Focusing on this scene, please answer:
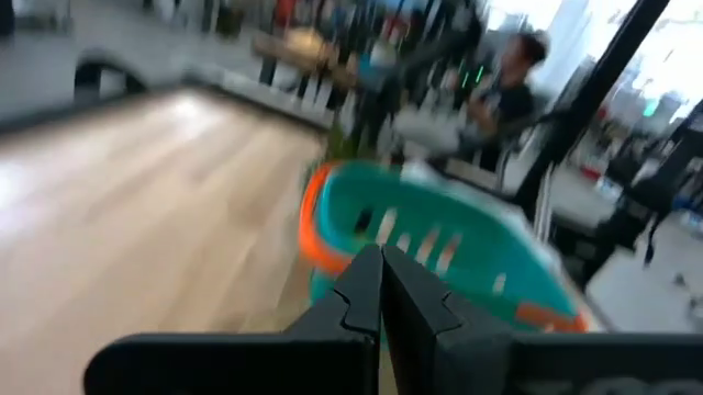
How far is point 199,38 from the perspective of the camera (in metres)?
4.345

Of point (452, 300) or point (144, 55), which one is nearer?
point (452, 300)

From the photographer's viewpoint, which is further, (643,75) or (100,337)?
(643,75)

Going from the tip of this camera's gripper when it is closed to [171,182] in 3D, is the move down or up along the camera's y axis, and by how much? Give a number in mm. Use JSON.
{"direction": "up", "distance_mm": 39}

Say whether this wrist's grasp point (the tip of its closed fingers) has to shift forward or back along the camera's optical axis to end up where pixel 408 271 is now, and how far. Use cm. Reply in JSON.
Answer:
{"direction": "back", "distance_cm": 2.5}

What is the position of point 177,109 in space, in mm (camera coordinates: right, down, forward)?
(-287, -149, 576)

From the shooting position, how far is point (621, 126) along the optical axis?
3782 millimetres

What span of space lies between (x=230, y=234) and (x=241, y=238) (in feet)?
0.038

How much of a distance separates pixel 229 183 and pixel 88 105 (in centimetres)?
21.9

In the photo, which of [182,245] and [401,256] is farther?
[182,245]

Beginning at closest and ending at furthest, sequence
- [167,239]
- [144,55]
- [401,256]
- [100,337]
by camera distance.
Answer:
[401,256] → [100,337] → [167,239] → [144,55]

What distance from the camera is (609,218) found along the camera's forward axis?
79.5 cm

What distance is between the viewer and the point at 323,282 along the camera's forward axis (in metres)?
0.277

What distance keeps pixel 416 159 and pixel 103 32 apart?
157.62 inches

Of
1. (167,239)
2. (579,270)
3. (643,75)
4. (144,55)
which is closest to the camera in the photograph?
(167,239)

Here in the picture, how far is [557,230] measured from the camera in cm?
77.8

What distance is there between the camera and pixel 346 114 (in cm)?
77.3

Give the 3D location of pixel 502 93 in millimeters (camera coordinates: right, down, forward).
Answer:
(817, -588, 1946)

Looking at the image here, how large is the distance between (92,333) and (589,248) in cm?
89.6

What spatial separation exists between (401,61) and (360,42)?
52.25 inches

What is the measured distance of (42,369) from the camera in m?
0.196

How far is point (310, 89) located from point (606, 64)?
1.449 m

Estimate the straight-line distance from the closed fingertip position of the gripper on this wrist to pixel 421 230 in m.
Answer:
0.292

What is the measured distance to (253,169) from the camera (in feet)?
1.617

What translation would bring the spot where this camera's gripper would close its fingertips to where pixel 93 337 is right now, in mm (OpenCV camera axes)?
(-173, 67, 111)

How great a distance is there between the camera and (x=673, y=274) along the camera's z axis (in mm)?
2822

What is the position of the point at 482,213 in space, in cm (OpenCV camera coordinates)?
(13.9, 1.4, 38.3)
